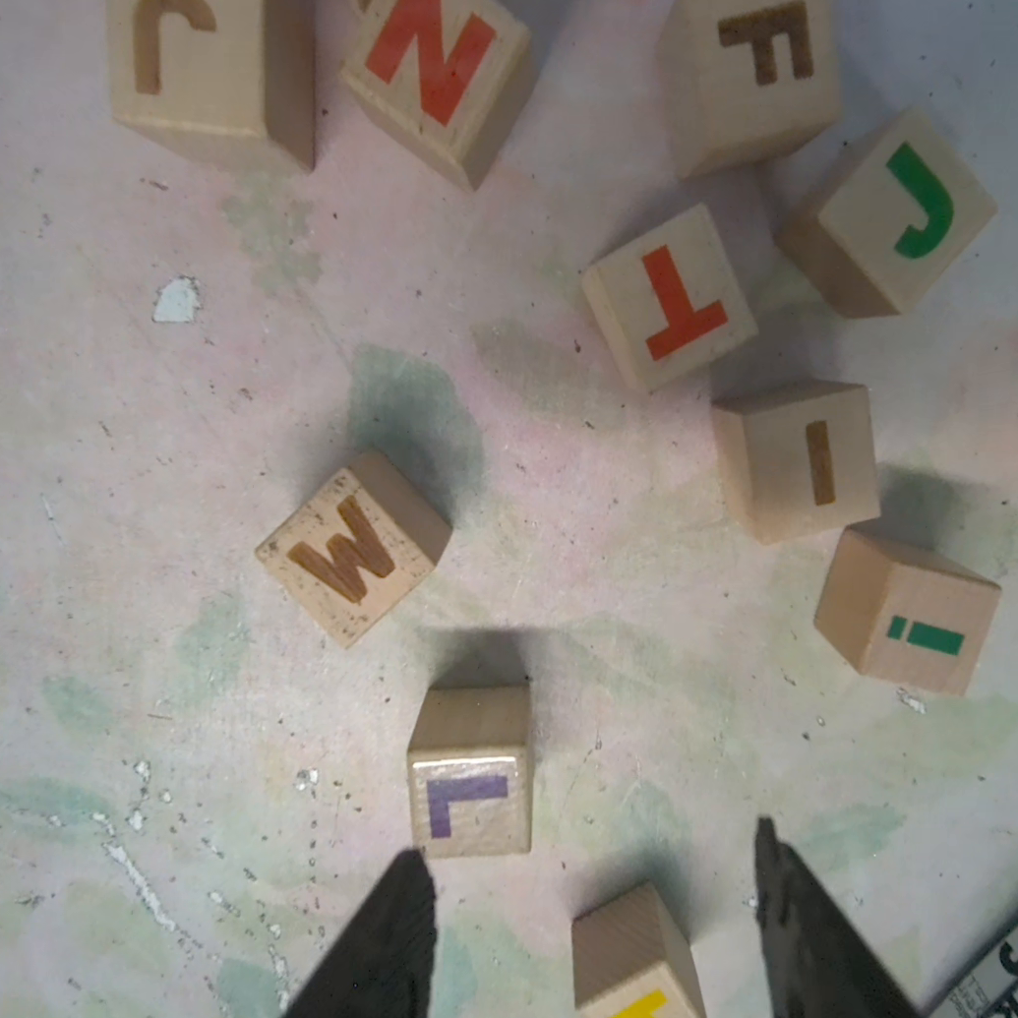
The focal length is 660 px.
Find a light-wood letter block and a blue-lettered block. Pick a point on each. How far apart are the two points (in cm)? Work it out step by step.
Light-wood letter block: pixel (356, 550), depth ≈ 15.1 cm
Blue-lettered block: pixel (467, 754), depth ≈ 16.4 cm
Difference in the image plane ≈ 5.3 cm
Depth difference = 16.4 − 15.1 = 1.3 cm
Distance = √(difference in the image plane² + depth difference²) = √(5.3² + 1.3²) = 5.5 cm
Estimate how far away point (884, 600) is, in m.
0.16
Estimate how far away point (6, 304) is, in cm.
16.3
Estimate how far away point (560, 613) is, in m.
0.19
